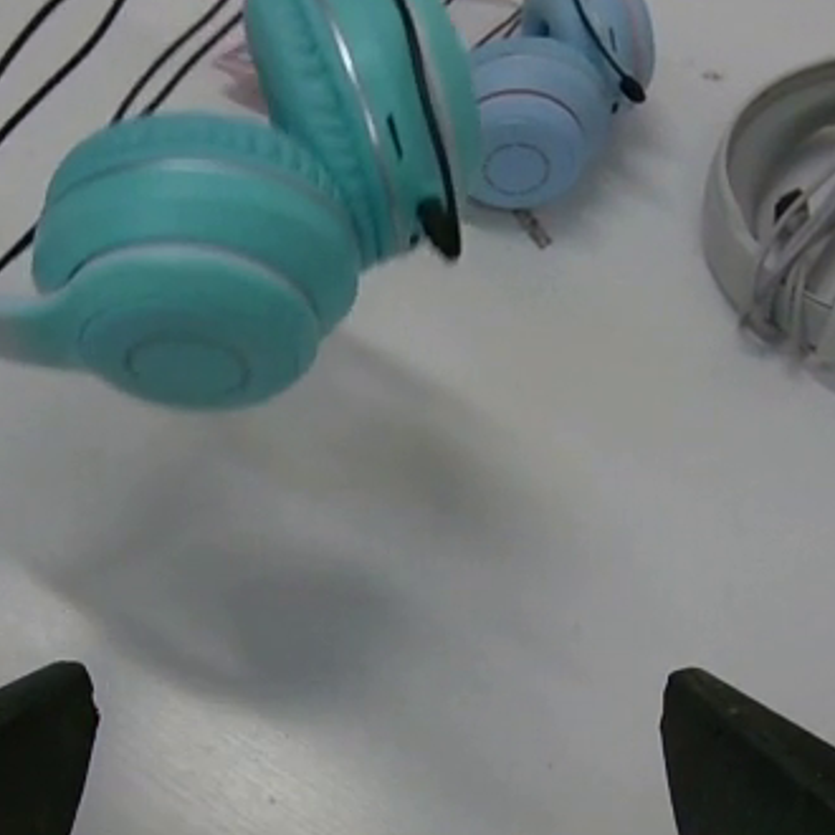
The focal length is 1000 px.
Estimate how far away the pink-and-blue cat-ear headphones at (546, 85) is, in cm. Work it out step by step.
True size ~ 7.3 cm
Endpoints: (491, 41), (608, 134)
Apparent size = sqrt((608 - 491)**2 + (134 - 41)**2) = 149 px
Depth = focal length * true size / apparent size = 1000 * 7.3 / 149 = 49.0 cm
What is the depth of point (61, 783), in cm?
13.7
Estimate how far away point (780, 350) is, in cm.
50.4
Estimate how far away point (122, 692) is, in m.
0.42
